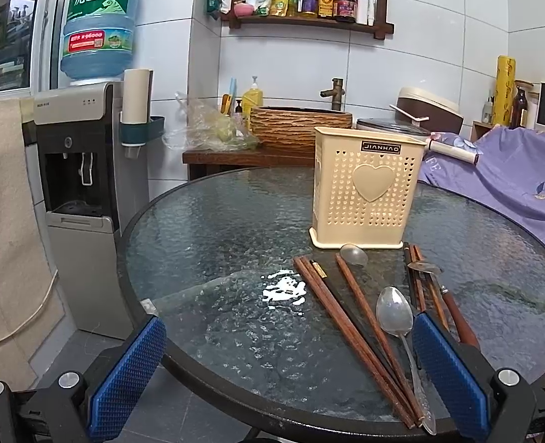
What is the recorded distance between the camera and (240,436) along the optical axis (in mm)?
758

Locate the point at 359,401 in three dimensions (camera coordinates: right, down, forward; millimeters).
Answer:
(63, 134, 194)

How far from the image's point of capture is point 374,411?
0.603 ft

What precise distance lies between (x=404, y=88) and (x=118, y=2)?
45.44 inches

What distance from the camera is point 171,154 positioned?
1.070 meters

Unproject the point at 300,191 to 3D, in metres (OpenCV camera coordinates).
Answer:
(0.058, -0.064, 0.648)

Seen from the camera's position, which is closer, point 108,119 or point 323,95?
point 108,119

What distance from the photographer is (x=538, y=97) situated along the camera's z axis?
0.853 meters

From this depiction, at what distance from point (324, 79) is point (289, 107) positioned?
21.4cm

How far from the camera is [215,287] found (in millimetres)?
326

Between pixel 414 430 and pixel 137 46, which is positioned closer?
pixel 414 430

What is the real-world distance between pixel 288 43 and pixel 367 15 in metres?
0.386

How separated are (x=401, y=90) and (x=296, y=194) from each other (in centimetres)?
90.5

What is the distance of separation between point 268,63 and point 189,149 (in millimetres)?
610

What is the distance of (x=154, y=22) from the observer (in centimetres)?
87.8

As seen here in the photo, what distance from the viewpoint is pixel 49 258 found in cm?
93.0

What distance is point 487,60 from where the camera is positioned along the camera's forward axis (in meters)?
1.137

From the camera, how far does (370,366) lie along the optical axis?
0.716ft

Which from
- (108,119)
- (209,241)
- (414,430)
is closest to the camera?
(414,430)

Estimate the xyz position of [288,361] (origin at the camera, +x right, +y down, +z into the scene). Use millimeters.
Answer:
(12, 115, 234)

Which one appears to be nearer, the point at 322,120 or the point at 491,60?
the point at 322,120

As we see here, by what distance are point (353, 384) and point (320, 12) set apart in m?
1.368

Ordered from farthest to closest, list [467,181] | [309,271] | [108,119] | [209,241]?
[467,181] > [108,119] > [209,241] > [309,271]
